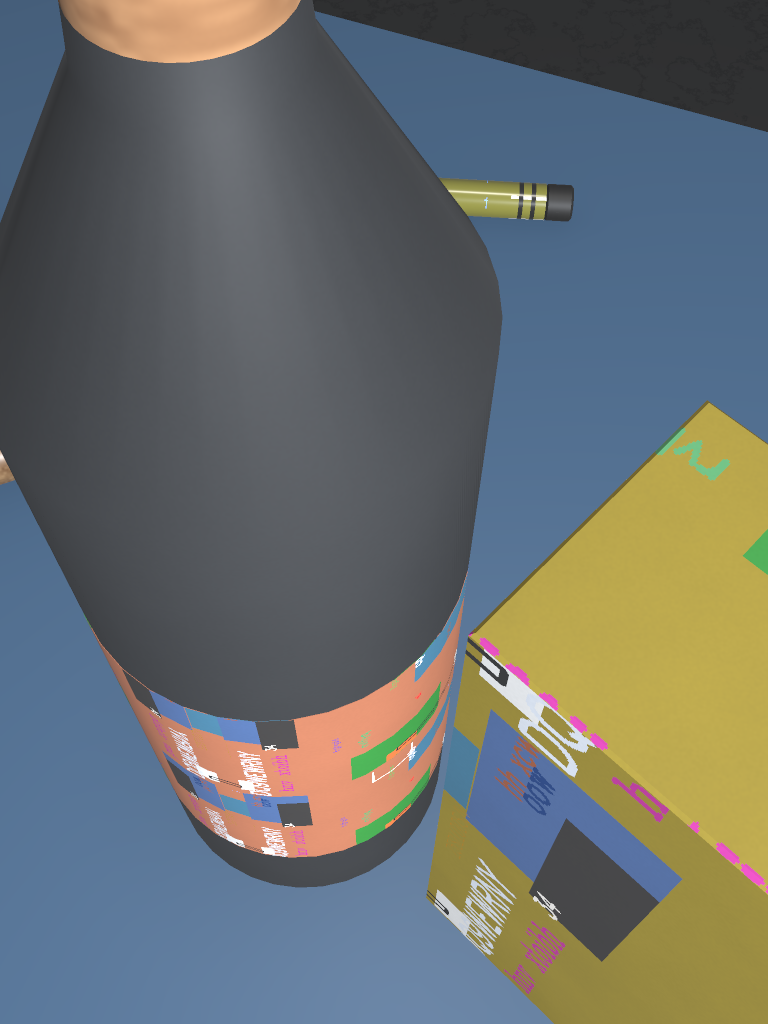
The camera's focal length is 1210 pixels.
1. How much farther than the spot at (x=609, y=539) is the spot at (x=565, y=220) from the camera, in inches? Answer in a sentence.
The extra depth of the spot at (x=565, y=220) over the spot at (x=609, y=539) is 12.0 inches.
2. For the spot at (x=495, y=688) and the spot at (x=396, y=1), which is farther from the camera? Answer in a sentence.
Depth comparison of the spot at (x=495, y=688) and the spot at (x=396, y=1): the farther is the spot at (x=396, y=1).
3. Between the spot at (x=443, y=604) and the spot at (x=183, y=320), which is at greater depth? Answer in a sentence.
Between the spot at (x=443, y=604) and the spot at (x=183, y=320), the more distant from the lens is the spot at (x=443, y=604).
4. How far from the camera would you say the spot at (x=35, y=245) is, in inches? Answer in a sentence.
The distance from the camera to the spot at (x=35, y=245) comes out to 6.5 inches.
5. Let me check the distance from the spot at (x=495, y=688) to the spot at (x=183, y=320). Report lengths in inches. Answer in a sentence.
As the crow flies, the spot at (x=495, y=688) to the spot at (x=183, y=320) is 3.4 inches.
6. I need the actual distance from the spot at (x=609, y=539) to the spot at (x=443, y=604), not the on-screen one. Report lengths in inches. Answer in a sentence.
As the crow flies, the spot at (x=609, y=539) to the spot at (x=443, y=604) is 1.9 inches.
